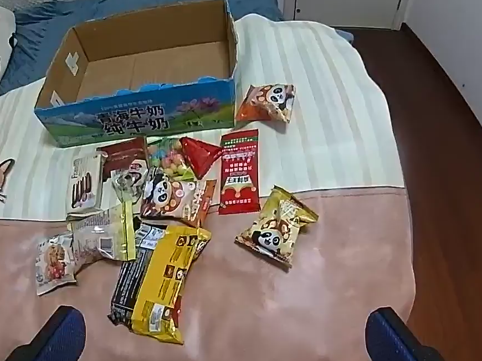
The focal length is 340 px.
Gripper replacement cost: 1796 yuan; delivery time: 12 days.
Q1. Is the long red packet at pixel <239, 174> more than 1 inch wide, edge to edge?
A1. Yes

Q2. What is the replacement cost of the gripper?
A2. The gripper's replacement cost is 1796 yuan.

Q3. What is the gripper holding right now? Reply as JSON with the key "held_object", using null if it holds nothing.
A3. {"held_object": null}

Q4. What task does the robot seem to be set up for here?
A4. It seems to be set up to pick up the scattered snack packets and put them in the open box.

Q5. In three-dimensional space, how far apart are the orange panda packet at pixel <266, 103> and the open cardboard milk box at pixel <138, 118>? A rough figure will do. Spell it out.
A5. Eight inches

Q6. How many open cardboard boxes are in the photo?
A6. There is one open cardboard box.

